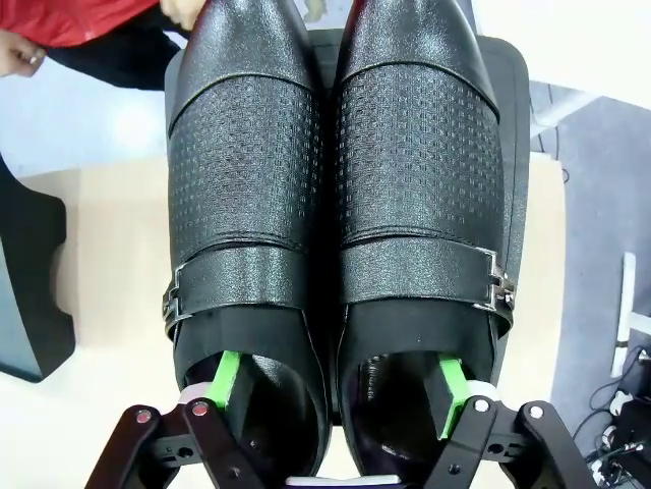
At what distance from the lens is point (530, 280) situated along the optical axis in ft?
0.968

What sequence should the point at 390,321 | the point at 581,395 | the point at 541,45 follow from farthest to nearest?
the point at 581,395 → the point at 541,45 → the point at 390,321

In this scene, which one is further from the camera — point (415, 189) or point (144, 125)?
point (144, 125)

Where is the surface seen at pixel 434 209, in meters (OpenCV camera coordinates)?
(0.036, -0.014, 0.118)

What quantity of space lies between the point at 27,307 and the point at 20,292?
0.054 ft

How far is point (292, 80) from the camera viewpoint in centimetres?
13.0

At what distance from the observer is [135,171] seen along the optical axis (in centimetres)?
31.5

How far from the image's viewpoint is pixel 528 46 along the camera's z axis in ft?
0.947

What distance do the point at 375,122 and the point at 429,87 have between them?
0.025 m

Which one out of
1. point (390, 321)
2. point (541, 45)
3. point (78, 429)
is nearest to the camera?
point (390, 321)

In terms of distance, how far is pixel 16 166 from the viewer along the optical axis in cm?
123.1

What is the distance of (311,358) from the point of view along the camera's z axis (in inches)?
4.77

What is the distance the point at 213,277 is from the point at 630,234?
1553mm

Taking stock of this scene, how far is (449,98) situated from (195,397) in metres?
0.133

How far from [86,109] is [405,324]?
1.578 metres

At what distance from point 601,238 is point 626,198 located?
8.54 inches

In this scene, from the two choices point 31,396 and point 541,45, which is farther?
point 31,396

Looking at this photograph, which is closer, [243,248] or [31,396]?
[243,248]

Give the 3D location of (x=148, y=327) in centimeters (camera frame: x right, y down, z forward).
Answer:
(-16.9, 7.1, 31.6)

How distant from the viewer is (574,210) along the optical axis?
1.094m

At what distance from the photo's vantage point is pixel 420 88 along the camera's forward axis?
12.3 centimetres

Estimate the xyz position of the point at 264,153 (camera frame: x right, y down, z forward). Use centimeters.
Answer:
(-2.1, -3.4, 12.4)

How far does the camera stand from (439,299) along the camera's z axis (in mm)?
111
